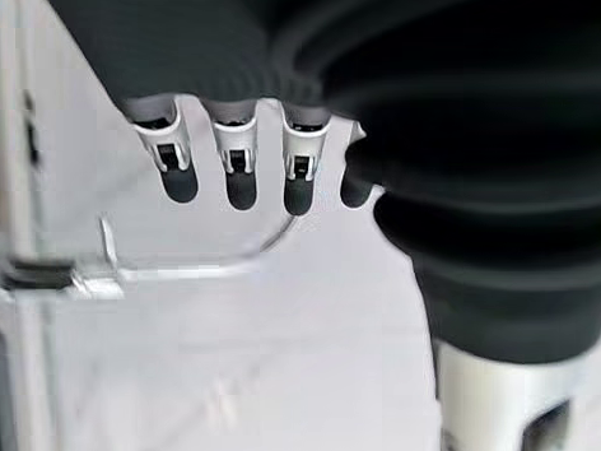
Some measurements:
Q: What is the true 3D distance from the point at (50, 219) to the point at (97, 330)? Tell me briefly.
A: Estimated: 14.7 centimeters.
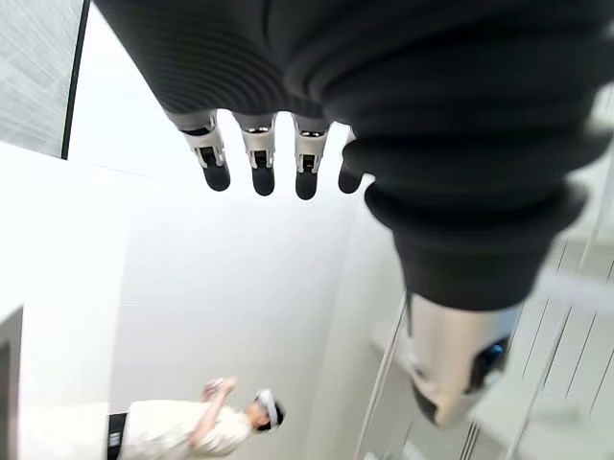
Q: What is the true 3D distance from the point at (389, 189) to the point at (140, 65)? Tell me briefly.
A: Estimated: 7.0 centimeters.
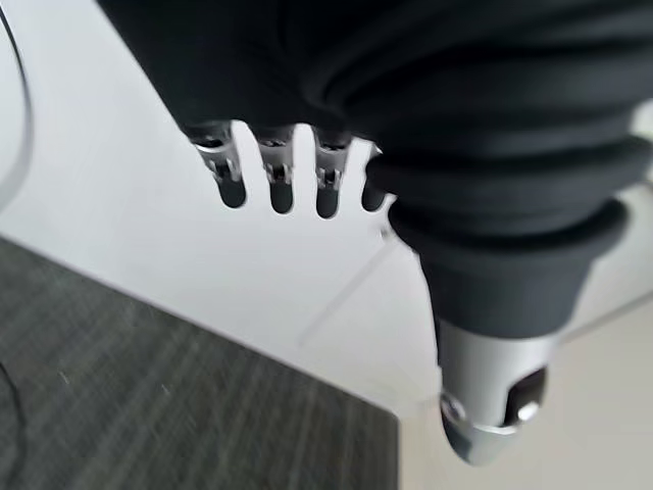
Q: What is the true 3D distance from the point at (93, 395) to the point at (198, 238)? Tell me briefly.
A: Estimated: 34.3 centimeters.
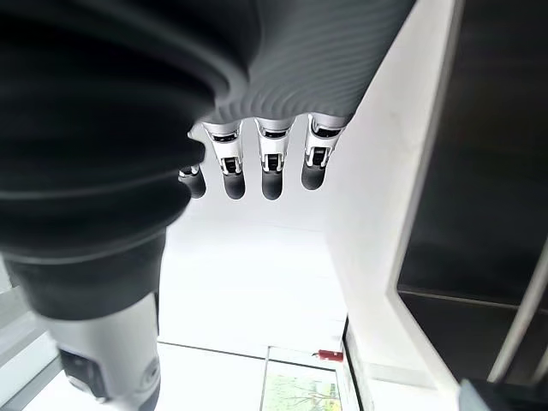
Q: What is the true 3D distance from the point at (201, 30) to the point at (144, 382)? Tell me briefly.
A: Estimated: 9.0 centimeters.
